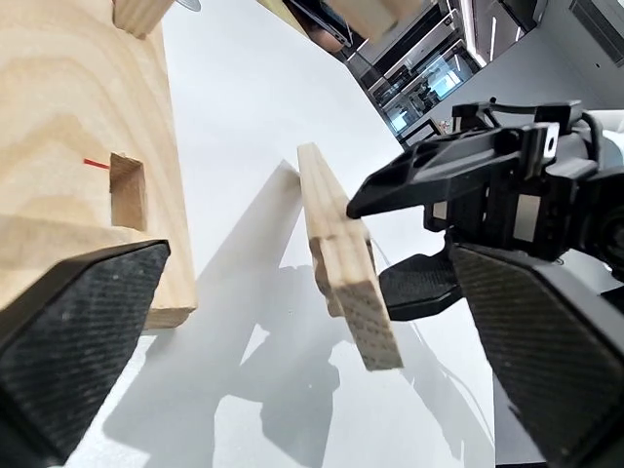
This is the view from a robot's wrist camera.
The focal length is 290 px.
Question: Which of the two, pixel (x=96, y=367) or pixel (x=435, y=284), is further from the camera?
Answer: pixel (x=435, y=284)

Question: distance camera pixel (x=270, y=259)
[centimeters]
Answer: ~20.2 cm

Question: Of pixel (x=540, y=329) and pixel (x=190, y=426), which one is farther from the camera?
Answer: pixel (x=190, y=426)

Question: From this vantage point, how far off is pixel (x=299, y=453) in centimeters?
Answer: ~14.5 cm

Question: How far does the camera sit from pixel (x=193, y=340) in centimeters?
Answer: ~13.5 cm

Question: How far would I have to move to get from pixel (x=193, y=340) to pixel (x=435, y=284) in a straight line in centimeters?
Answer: ~11.2 cm

